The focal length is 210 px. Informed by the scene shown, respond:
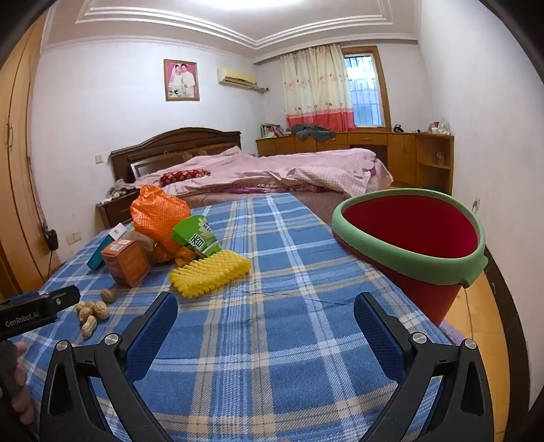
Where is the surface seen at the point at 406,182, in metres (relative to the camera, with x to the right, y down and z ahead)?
(1.922, -0.698, 2.385)

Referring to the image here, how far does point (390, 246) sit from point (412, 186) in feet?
9.488

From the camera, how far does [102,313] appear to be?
161 millimetres

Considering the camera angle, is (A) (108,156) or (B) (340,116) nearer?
(A) (108,156)

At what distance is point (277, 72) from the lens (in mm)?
3132

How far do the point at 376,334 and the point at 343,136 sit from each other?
3291mm

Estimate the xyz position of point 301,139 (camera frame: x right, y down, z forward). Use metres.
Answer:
(0.560, -1.508, 3.163)

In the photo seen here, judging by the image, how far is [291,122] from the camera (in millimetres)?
3393

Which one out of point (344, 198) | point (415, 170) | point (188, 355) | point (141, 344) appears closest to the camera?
point (141, 344)

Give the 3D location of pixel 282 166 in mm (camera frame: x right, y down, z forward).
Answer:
(110, -495, 1514)

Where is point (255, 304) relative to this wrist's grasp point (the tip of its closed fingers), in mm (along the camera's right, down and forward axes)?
(-12, 26, 47)

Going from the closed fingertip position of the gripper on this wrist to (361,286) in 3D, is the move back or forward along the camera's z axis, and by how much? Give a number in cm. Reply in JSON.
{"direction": "forward", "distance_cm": 4.4}

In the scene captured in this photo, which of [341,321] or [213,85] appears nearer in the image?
[341,321]

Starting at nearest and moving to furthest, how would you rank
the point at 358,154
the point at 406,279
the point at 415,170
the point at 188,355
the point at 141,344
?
the point at 141,344 → the point at 188,355 → the point at 406,279 → the point at 358,154 → the point at 415,170

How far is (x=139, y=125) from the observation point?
6.006 feet

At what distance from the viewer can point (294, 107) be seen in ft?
10.686

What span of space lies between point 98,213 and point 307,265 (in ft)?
7.402

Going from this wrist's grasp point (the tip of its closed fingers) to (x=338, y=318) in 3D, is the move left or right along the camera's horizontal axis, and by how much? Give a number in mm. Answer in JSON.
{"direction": "right", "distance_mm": 53}

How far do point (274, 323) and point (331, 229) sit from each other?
0.607 ft

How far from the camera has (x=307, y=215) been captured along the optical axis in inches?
14.21

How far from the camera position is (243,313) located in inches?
6.60

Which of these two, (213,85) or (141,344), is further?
(213,85)

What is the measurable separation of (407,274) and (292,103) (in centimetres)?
388.6

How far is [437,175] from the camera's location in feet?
6.057

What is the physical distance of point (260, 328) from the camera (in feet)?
0.491

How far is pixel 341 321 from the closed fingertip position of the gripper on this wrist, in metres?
0.064

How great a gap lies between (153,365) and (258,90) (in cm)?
434.4
